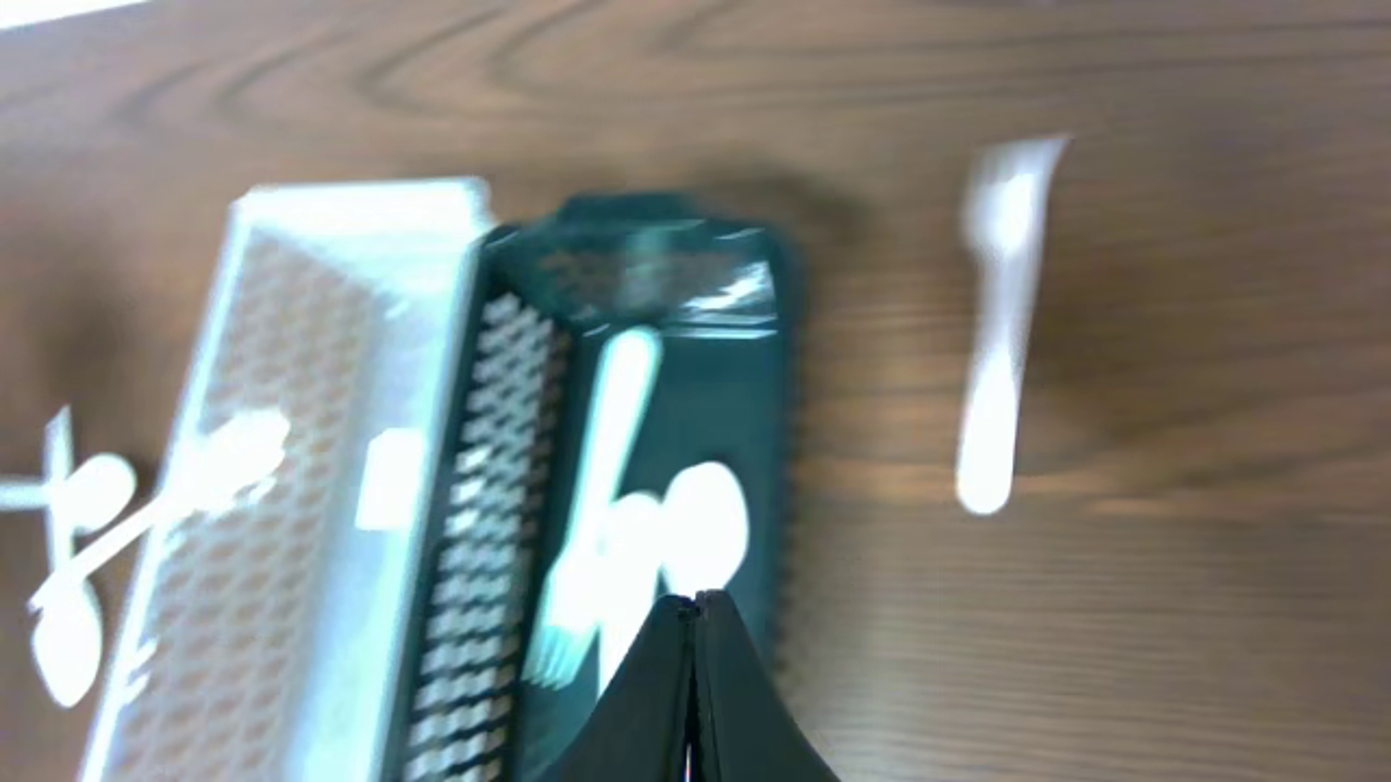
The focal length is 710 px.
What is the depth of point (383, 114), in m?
0.421
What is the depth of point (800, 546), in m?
0.298
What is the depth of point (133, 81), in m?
0.492
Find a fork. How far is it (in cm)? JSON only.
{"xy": [1007, 194], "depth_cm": 31.1}
